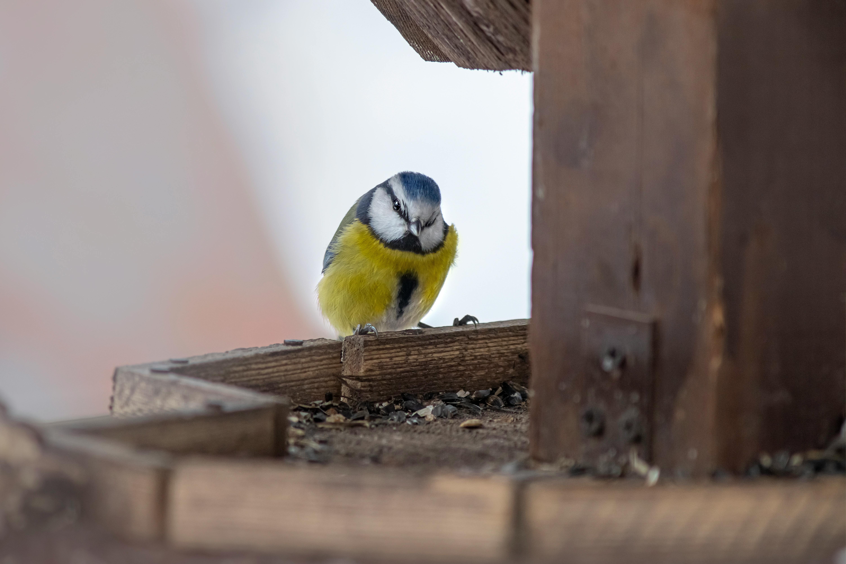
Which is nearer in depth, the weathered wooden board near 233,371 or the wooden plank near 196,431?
the wooden plank

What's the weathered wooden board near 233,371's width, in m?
about 0.025 meters

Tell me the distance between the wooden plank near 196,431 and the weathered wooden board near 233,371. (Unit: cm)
about 13.6 centimeters

